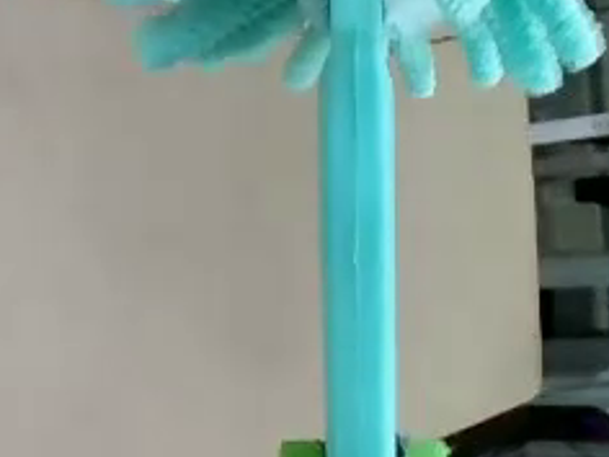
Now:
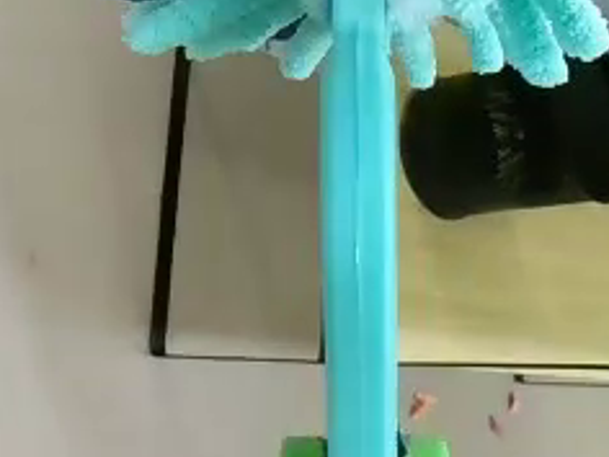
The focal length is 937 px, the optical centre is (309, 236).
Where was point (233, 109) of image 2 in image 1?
out of view
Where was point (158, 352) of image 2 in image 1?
out of view
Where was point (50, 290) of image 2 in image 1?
out of view
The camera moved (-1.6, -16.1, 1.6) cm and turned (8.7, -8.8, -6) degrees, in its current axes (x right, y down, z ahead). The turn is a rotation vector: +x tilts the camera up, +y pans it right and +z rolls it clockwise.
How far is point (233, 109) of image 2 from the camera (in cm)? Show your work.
Same point in image 1: out of view, so can't triangulate
Depth ≈ 63.0 cm
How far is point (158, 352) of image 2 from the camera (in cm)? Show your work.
Same point in image 1: out of view, so can't triangulate
Depth ≈ 57.4 cm
